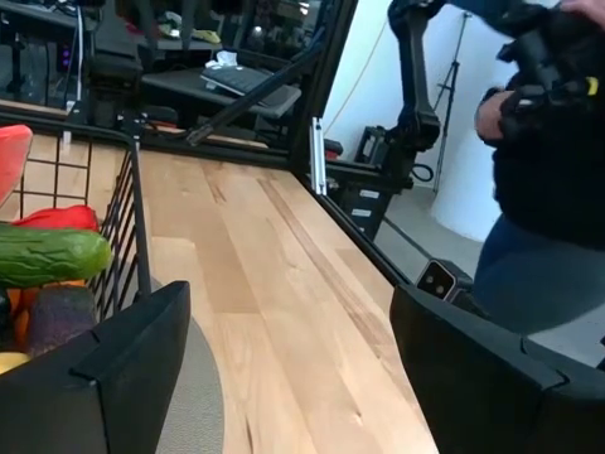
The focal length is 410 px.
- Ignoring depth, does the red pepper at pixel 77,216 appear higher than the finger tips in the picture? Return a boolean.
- true
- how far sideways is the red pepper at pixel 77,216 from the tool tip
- left by 159 millimetres
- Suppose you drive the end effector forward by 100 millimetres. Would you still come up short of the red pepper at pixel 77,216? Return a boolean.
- true
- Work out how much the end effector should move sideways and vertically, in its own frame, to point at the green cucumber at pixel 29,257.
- left by 149 millimetres, then down by 45 millimetres
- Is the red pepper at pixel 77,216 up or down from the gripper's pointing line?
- down
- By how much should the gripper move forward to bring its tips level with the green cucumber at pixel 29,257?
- 130 millimetres
